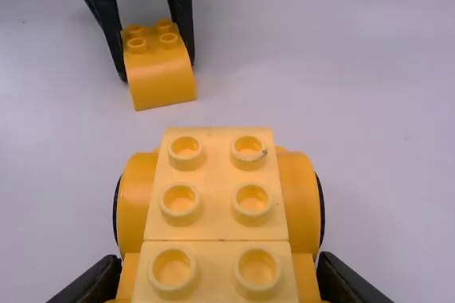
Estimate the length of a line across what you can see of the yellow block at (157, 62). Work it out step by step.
Actual size: about 3.1 cm
Endpoints: (125, 69), (188, 57)
Apparent size = sqrt((188 - 125)^2 + (69 - 57)^2) = 64 px
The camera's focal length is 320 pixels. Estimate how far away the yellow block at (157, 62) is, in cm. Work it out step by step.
Depth = focal length * actual size / apparent size = 320 * 3.1 / 64 = 15.5 cm
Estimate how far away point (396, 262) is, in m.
0.105
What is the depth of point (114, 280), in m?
0.088
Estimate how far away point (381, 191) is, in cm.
12.4
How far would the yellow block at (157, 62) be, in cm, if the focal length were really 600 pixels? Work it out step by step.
Depth = focal length * actual size / apparent size = 600 * 3.1 / 64 = 29.1 cm
